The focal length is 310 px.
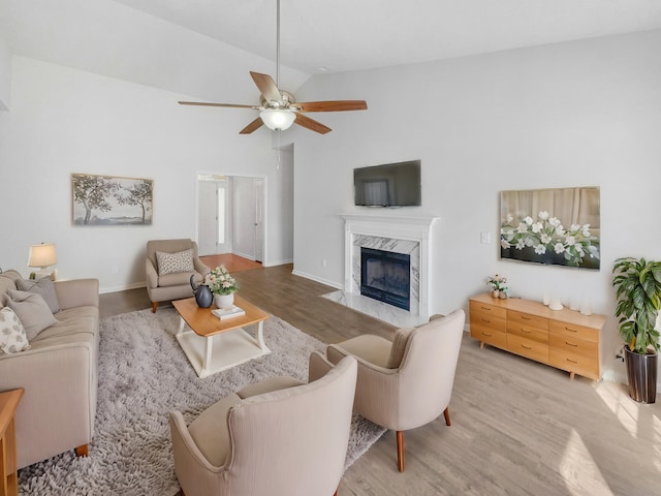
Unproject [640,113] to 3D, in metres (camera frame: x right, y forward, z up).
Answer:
(2.51, 2.50, 1.09)

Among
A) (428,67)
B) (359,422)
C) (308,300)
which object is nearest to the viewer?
(359,422)

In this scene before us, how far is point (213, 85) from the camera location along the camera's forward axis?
17.9ft

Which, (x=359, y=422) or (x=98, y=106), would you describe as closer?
(x=359, y=422)

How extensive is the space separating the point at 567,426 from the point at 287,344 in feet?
7.83

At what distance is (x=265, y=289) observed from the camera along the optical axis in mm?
5445

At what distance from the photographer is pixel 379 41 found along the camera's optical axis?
11.4 ft

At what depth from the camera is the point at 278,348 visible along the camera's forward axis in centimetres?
318

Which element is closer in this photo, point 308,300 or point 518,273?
point 518,273

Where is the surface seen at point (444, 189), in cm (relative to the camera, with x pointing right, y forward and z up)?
(142, 384, 73)

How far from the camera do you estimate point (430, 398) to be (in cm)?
183

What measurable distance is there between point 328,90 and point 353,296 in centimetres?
355

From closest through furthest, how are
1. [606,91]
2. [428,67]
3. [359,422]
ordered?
[359,422] < [606,91] < [428,67]

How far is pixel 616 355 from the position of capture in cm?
264

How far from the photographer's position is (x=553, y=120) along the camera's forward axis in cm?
293

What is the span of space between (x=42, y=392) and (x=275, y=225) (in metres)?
5.93

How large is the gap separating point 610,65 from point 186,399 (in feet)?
14.4

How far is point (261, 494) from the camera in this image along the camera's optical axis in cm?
110

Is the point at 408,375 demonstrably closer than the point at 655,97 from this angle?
Yes

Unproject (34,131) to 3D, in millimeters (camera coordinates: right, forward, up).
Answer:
(-4230, 4414, 1661)

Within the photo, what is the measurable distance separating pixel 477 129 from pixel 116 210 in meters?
5.55

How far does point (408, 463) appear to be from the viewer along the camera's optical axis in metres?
1.79

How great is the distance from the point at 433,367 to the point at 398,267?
289cm
